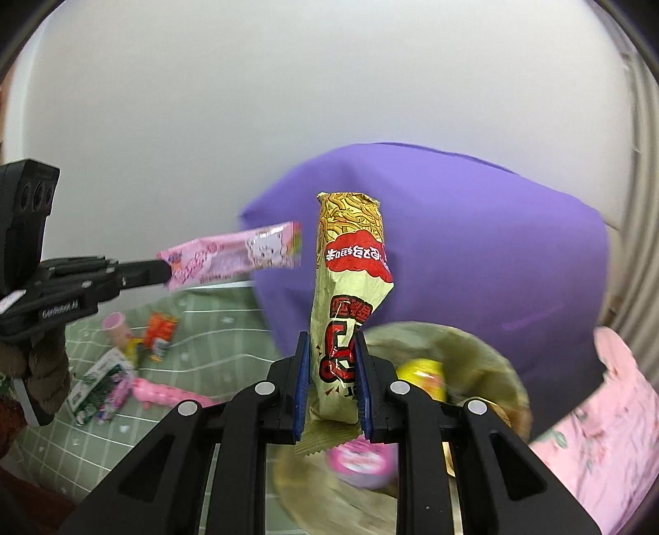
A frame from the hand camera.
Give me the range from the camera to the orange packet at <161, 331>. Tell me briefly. Approximately 36.5 cm.
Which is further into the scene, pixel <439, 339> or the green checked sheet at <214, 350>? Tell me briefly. the green checked sheet at <214, 350>
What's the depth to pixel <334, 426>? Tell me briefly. It's 9.8 cm away.
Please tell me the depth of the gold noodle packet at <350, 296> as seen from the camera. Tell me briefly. 10.7 cm, roughly.
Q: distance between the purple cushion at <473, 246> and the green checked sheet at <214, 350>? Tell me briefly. approx 39.7 cm
